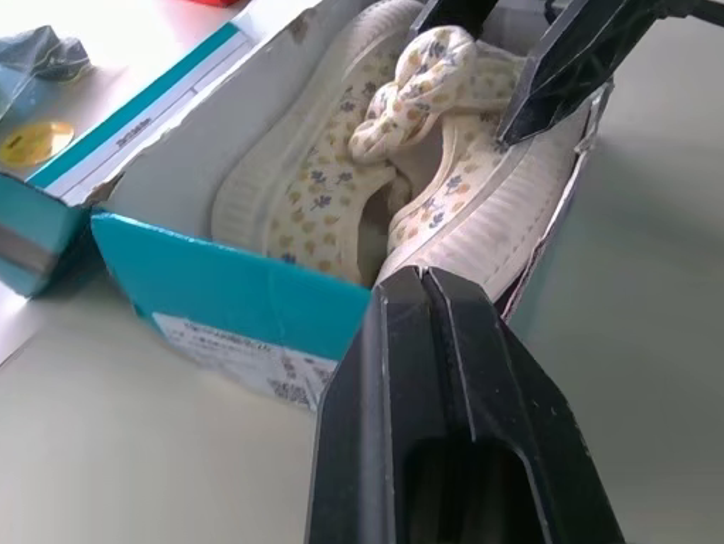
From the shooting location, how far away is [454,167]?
0.632ft

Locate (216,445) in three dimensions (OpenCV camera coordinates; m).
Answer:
(-0.054, 0.065, 0.211)

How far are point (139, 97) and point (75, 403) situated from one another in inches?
8.25

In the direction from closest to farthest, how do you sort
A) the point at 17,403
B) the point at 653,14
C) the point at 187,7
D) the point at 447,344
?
the point at 447,344 → the point at 653,14 → the point at 17,403 → the point at 187,7

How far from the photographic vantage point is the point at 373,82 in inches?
9.44

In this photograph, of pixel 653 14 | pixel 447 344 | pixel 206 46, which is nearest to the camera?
pixel 447 344

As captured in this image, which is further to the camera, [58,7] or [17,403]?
[58,7]

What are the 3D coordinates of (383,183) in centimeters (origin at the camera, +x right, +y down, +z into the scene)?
(0.9, -3.5, 22.1)

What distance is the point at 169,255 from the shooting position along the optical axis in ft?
0.56

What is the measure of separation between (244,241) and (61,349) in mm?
110

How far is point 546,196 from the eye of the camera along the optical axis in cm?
18.0

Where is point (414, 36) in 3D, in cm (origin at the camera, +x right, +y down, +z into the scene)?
(2.2, -9.7, 22.8)

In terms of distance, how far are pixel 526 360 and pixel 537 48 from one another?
0.465 ft

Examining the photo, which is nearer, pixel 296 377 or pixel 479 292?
pixel 479 292

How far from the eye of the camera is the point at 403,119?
8.15 inches

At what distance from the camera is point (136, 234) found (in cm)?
17.0

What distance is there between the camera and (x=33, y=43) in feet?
1.29

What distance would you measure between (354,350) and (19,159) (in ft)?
1.19

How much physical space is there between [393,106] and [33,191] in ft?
0.42

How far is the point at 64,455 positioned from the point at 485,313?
0.20 metres

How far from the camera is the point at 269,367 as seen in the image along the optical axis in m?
0.20

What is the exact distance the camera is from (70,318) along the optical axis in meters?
0.26

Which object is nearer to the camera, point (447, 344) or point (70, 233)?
point (447, 344)
